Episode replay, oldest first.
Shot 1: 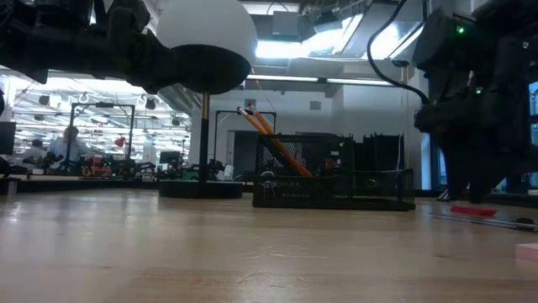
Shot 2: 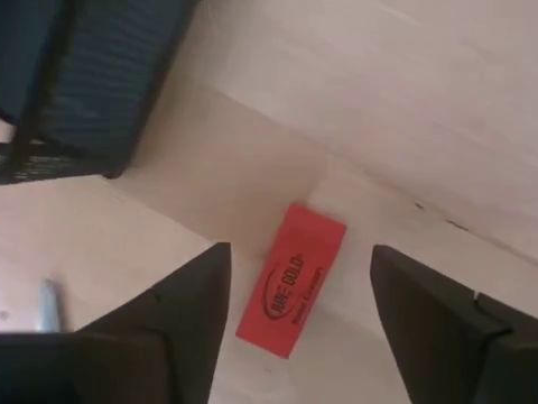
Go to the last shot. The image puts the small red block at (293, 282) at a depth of 12cm.
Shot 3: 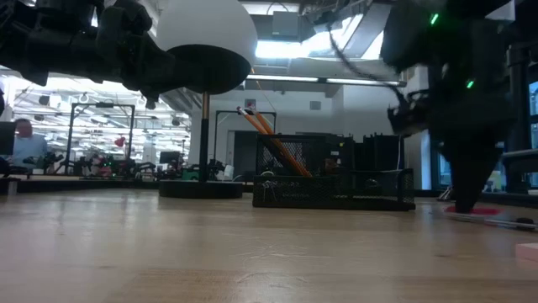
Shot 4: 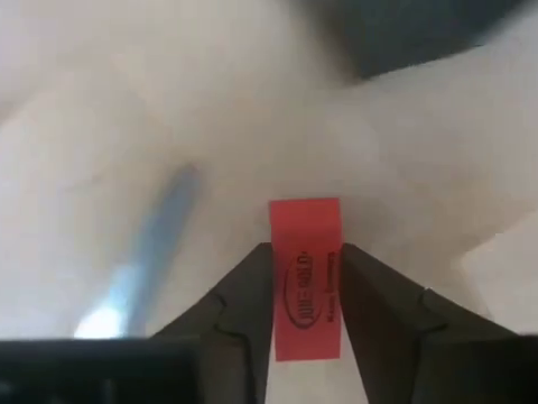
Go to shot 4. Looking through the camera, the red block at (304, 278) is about 10cm away.
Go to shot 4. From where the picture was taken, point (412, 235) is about 10cm away.
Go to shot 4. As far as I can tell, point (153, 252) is 10cm from the camera.
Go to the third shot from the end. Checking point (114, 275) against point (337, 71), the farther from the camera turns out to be point (114, 275).
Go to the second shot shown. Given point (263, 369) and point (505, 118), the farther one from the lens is point (263, 369).
